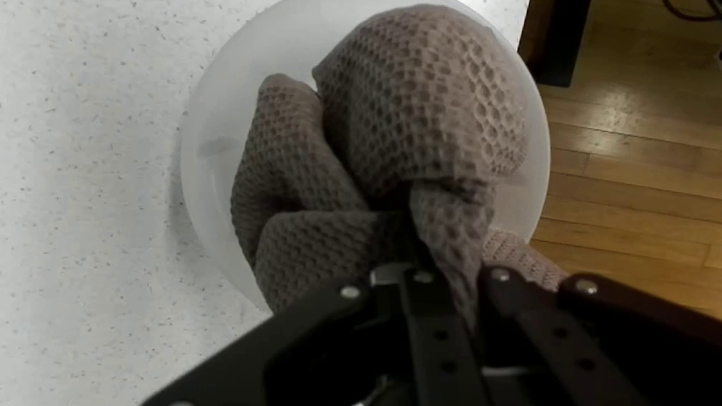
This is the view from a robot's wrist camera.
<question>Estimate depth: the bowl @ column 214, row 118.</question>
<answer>roughly 32.4 cm</answer>
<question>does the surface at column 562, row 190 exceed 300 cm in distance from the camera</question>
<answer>no</answer>
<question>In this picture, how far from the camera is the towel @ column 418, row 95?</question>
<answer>roughly 13.8 cm</answer>
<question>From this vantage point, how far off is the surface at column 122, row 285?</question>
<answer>roughly 38.7 cm</answer>
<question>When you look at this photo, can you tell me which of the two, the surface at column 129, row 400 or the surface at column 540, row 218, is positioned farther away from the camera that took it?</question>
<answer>the surface at column 540, row 218</answer>
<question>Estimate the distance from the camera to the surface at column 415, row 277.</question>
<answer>roughly 12.9 cm</answer>
